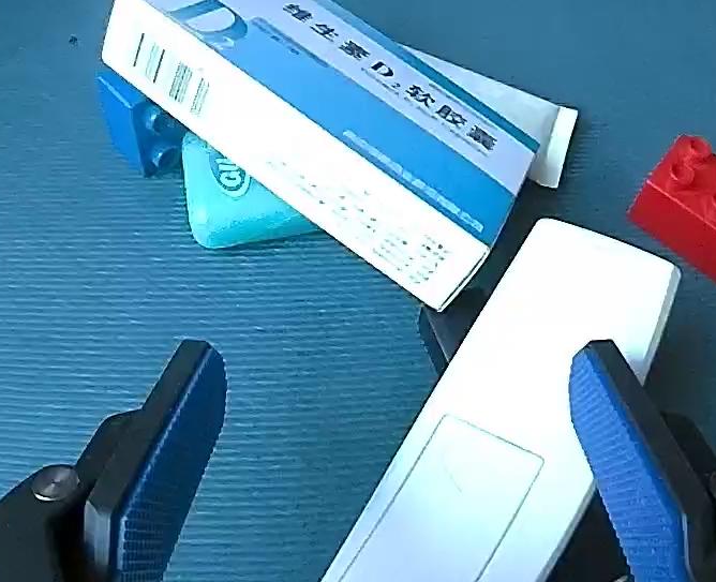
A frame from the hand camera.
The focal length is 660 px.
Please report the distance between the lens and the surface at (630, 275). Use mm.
I'd estimate 128 millimeters.
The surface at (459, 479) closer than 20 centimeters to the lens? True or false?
True.
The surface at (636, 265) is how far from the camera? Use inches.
Depth: 5.1 inches.
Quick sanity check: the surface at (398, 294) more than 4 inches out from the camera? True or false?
True.
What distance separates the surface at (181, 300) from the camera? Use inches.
Its depth is about 6.7 inches.
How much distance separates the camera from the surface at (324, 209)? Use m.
About 0.148 meters.
